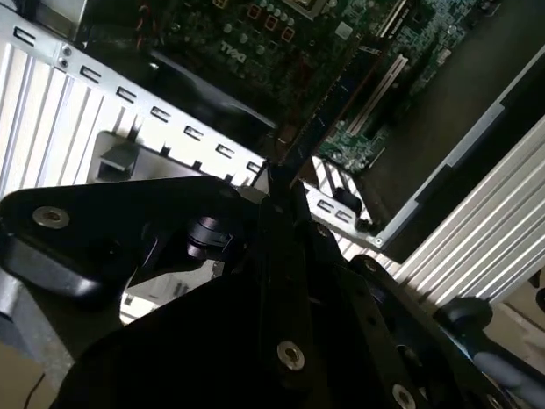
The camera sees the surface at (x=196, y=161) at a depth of 0.401m.
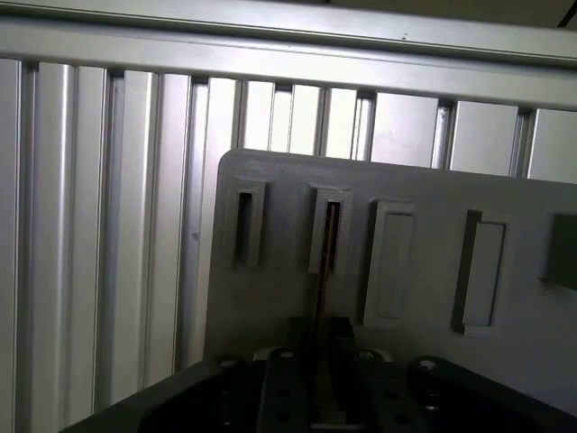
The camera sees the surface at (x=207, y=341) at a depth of 0.171m.
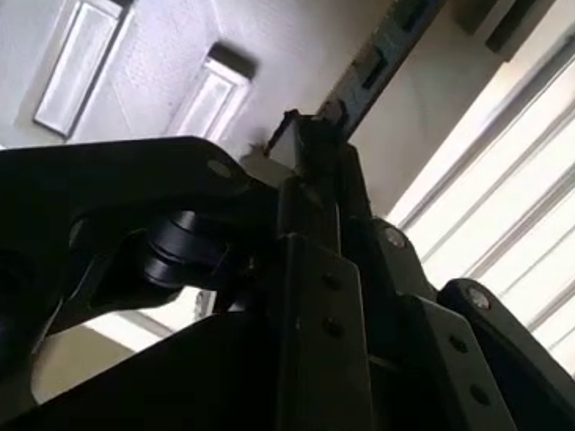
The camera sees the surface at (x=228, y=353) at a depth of 0.083m.
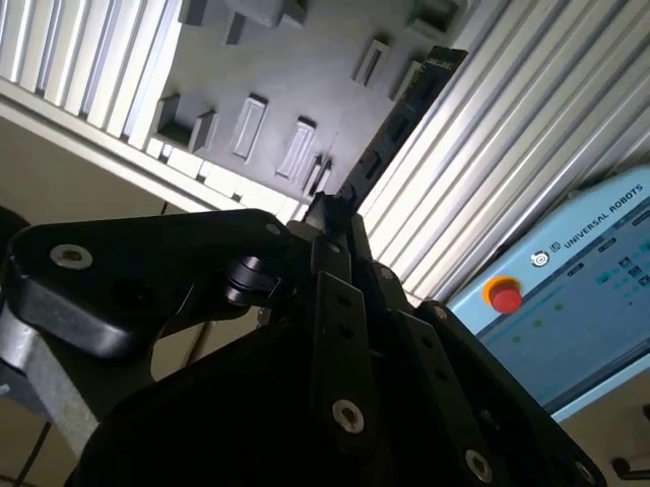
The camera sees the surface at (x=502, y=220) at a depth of 0.403m.
